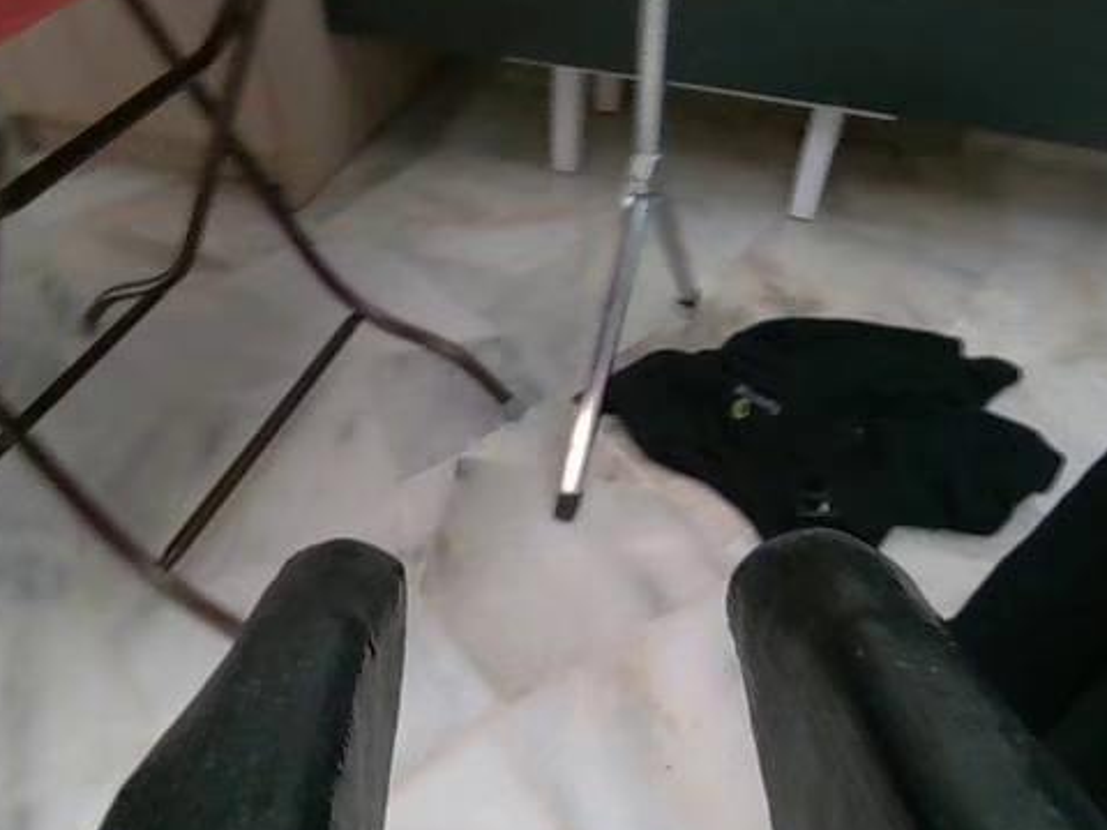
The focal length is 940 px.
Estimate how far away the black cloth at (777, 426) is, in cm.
104.7
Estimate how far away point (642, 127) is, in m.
0.898
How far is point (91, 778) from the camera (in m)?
0.822
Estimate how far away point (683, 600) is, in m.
0.943
